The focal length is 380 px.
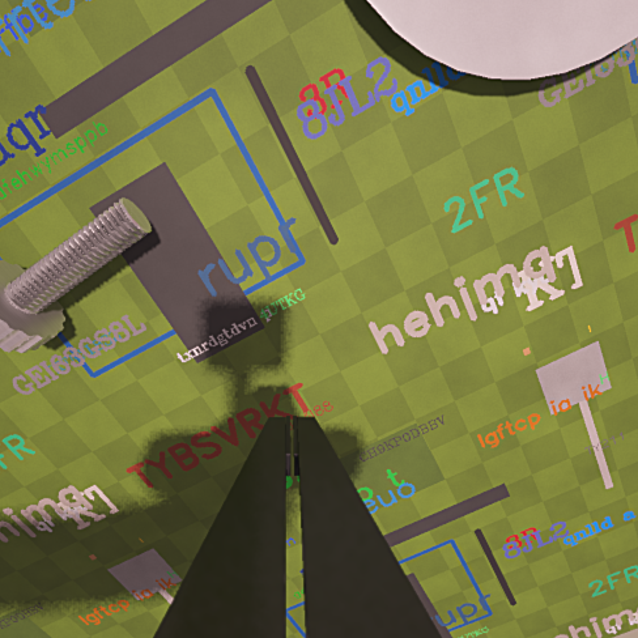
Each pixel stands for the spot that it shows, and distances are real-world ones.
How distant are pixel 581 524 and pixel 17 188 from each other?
445 mm

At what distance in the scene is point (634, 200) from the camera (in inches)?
8.96

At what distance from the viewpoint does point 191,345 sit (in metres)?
0.230

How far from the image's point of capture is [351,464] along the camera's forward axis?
0.267 m

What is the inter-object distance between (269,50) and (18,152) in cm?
13.8

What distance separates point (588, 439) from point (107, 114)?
365 mm

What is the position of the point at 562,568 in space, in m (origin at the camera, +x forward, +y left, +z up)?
(0.316, -0.200, -0.206)

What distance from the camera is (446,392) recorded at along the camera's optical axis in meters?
0.256

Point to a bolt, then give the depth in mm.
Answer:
(28, 296), 180 mm

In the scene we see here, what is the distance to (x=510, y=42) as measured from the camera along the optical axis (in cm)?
18.6

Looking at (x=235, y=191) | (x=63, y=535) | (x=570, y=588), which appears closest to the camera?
(x=235, y=191)

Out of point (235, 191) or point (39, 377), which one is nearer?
point (235, 191)

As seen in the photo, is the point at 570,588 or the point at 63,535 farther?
the point at 570,588

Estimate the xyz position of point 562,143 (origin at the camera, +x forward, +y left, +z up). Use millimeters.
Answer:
(214, -132, 95)

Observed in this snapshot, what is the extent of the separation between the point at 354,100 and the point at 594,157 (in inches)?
5.36

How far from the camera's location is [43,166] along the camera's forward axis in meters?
0.193

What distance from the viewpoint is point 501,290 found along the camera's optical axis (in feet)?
0.778

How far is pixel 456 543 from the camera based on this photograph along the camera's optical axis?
0.298 metres
